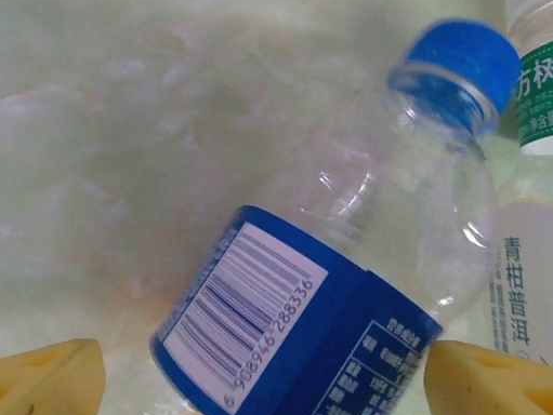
Estimate the distance from the camera to the blue-capped bottle at (345, 299).
(A) 3 inches (B) 14 inches (C) 7 inches
A
What depth would a depth sensor at the camera report for the spot at (545, 379)?
(A) 2 inches (B) 3 inches
B
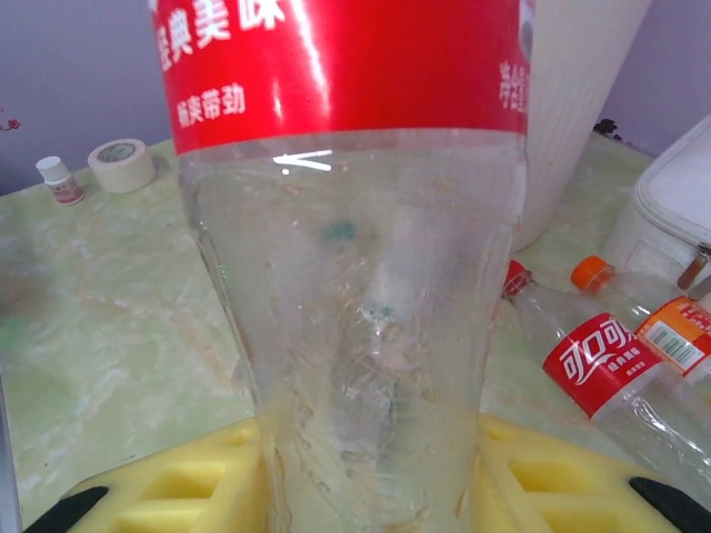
Estimate the distance from the camera to the spot at (624, 328).
(A) 11 inches (B) 6 inches (C) 23 inches
A
What depth would a depth sensor at the camera report for the spot at (549, 90)?
(A) 11 inches (B) 29 inches (C) 46 inches (D) 18 inches
A
